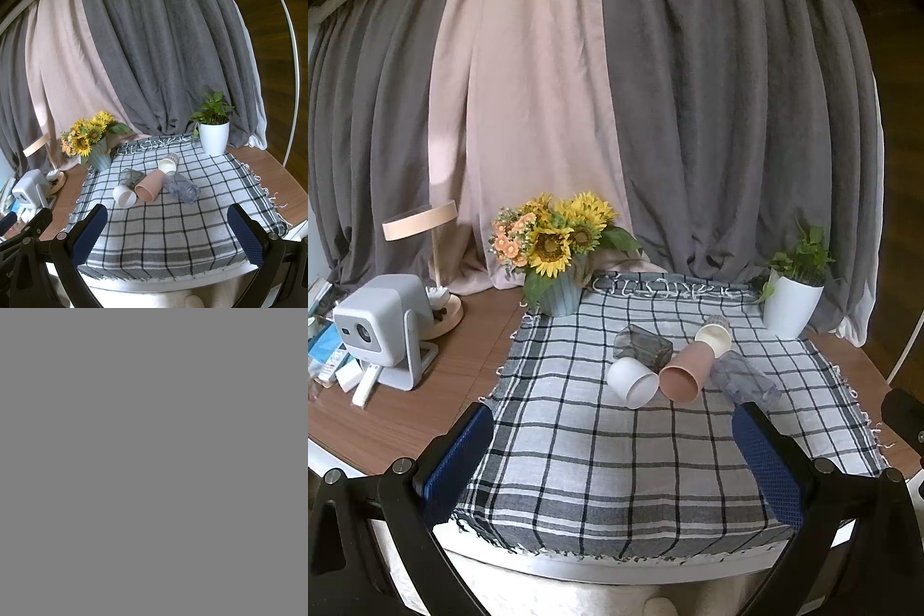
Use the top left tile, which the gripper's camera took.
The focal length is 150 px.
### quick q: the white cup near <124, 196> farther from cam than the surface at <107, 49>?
No.

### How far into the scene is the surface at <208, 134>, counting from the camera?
56.3 centimetres.

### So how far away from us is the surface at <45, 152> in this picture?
85.1 centimetres.

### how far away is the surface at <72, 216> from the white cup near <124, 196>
25.1 centimetres.

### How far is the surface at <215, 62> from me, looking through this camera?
49.6 centimetres.

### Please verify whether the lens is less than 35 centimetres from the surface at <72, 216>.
No.

